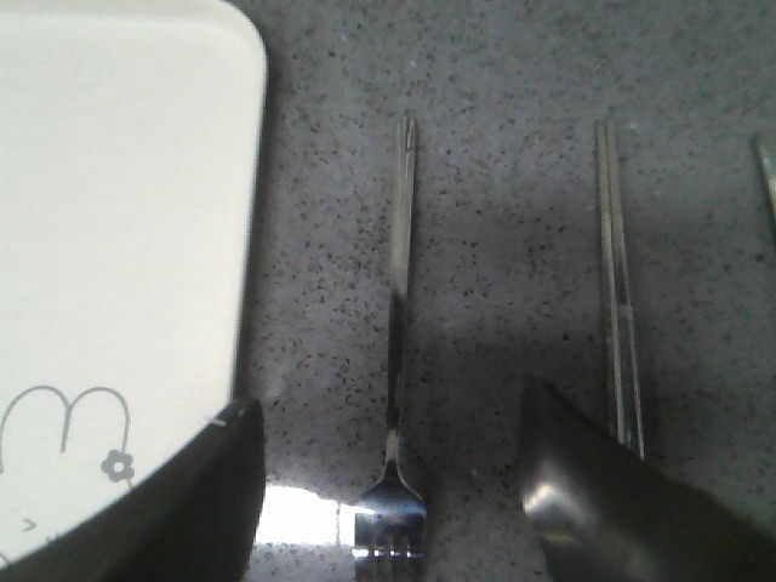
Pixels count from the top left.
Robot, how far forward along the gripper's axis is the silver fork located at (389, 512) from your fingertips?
71 millimetres
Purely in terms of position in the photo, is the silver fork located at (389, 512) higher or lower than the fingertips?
lower
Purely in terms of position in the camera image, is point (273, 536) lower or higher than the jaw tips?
lower
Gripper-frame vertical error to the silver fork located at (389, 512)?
down: 81 millimetres
